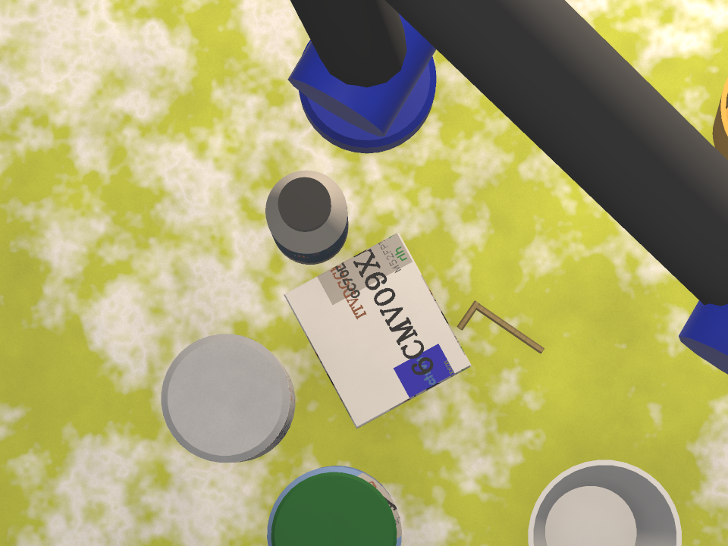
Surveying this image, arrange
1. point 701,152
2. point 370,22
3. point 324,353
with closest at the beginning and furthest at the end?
point 701,152 < point 370,22 < point 324,353

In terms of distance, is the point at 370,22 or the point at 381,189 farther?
the point at 381,189

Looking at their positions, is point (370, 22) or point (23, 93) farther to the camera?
point (23, 93)

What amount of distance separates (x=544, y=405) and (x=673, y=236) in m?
0.511

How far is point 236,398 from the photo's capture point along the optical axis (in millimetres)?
1310

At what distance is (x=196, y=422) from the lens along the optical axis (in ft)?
4.294

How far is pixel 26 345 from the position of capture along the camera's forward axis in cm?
142.3

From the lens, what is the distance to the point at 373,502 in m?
1.289

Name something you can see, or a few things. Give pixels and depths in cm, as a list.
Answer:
- can (227,399): 131.0 cm
- hex key (500,323): 142.0 cm

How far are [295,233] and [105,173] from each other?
173mm

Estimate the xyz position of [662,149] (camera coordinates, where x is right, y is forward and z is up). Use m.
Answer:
(0.118, 0.906, 0.049)

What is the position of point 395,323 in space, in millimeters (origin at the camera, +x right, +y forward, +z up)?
(19, 1392, -31)

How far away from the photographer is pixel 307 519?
1.288m

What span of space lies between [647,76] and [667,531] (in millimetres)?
290

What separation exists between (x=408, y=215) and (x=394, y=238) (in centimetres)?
3.7

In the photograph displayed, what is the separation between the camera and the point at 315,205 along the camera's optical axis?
1.295 m

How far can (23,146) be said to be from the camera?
1432 mm

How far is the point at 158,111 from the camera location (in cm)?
143.4
